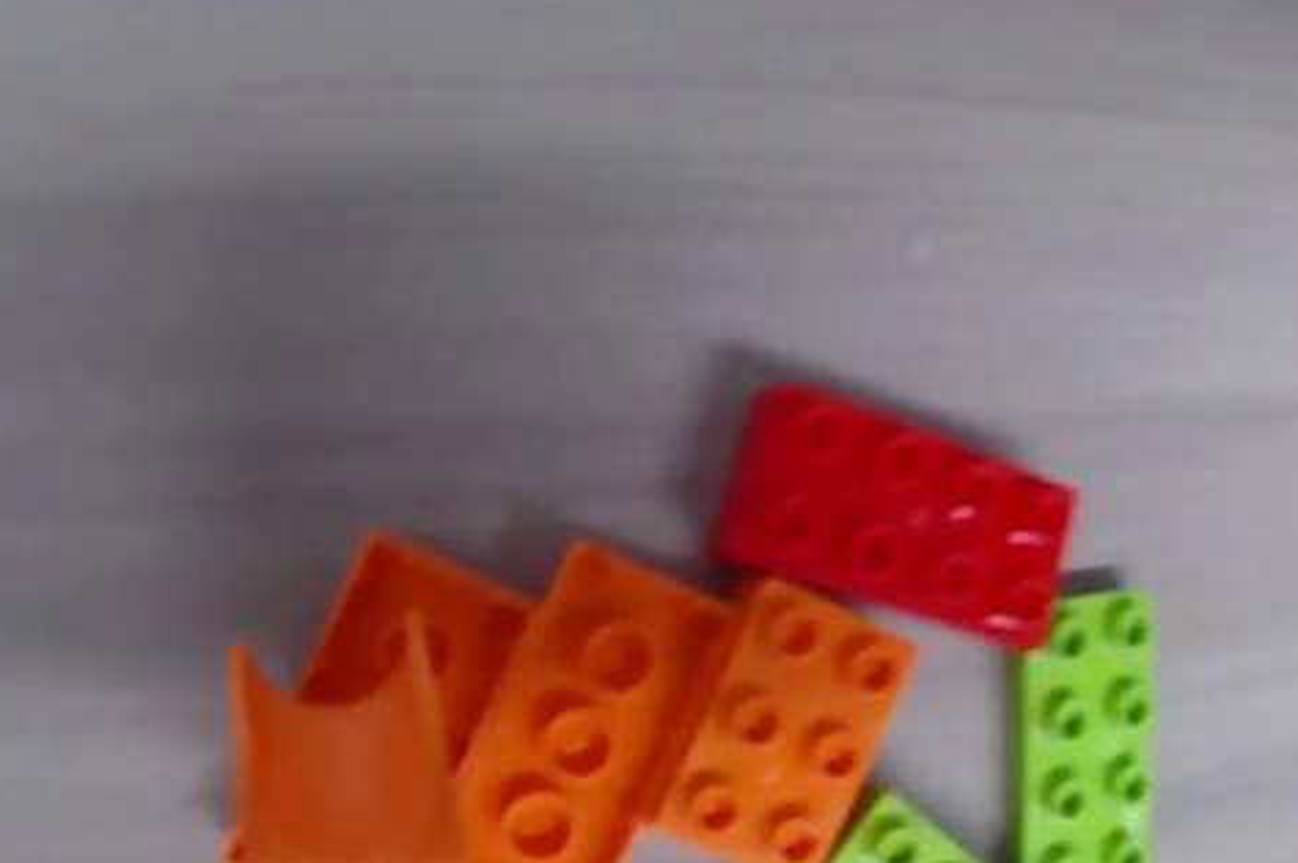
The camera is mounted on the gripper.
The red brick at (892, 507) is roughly 3.3 cm across.
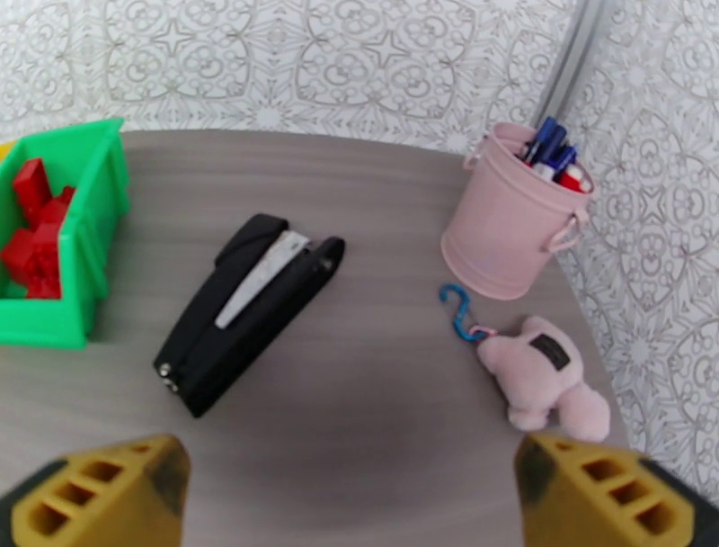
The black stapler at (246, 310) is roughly 5.8 cm across.
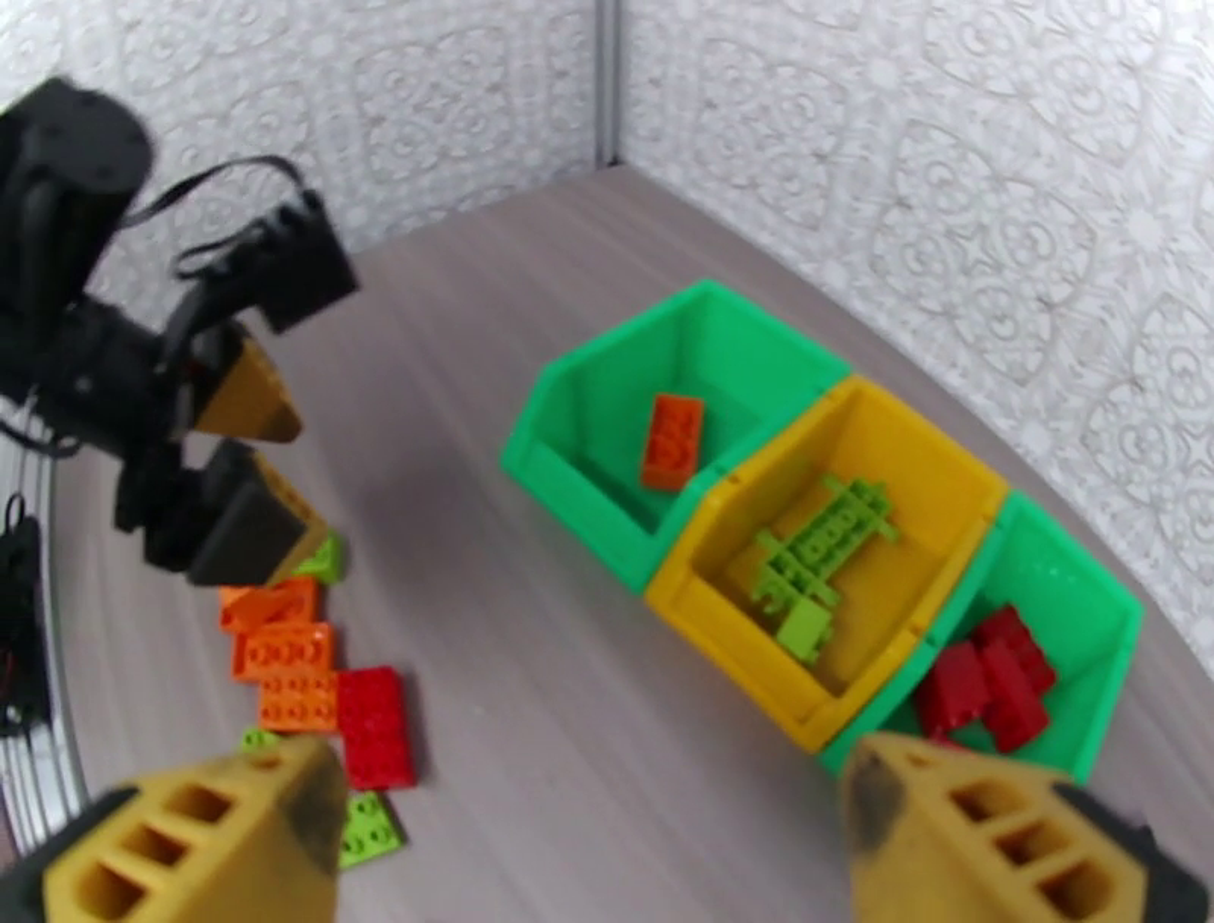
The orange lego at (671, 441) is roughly 3.4 cm across.
